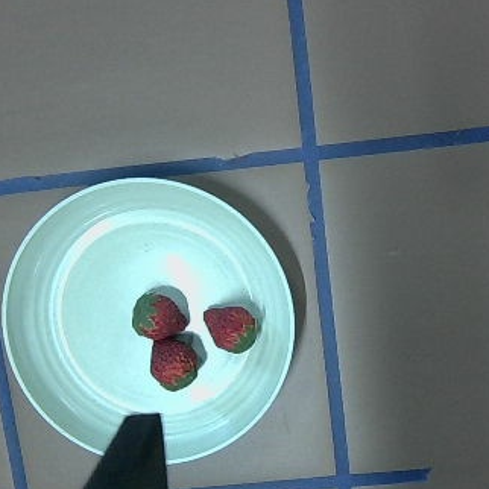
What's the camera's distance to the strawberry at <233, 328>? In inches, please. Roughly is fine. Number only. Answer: 18
